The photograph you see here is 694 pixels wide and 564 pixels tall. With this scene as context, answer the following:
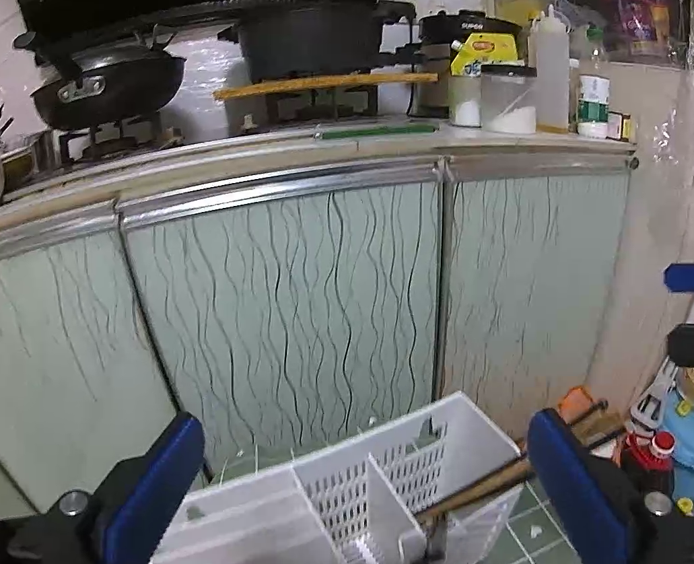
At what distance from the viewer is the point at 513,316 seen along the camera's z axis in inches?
27.56

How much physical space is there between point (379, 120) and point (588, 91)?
41.0cm

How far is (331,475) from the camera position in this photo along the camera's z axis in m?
0.261

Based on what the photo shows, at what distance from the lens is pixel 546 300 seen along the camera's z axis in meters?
0.708

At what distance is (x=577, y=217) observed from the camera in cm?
65.4

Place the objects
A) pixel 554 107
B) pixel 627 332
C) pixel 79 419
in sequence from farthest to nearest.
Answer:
pixel 627 332 > pixel 554 107 > pixel 79 419

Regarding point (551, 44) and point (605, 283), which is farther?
point (605, 283)

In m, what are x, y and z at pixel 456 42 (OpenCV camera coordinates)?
(0.229, -0.521, 0.763)

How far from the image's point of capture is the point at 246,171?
1.645ft

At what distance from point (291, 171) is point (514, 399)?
64.4 centimetres

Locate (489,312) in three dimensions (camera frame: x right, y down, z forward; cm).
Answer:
(24.4, 5.1, 67.8)

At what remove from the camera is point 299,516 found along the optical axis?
8.11 inches

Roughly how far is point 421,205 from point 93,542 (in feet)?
1.862

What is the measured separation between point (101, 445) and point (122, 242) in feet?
1.253

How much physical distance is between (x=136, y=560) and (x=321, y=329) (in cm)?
55.8

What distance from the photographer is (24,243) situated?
44.0 cm

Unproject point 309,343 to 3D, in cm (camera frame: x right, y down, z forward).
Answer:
(-5.7, 9.4, 62.8)

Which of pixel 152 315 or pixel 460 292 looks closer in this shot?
pixel 152 315

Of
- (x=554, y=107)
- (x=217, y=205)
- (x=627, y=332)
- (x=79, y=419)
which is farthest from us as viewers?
(x=627, y=332)

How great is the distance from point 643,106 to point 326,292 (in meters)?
0.686

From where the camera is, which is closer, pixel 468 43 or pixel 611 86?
pixel 611 86

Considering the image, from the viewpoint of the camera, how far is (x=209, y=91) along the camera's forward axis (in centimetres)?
94.2

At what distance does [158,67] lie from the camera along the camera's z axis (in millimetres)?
613
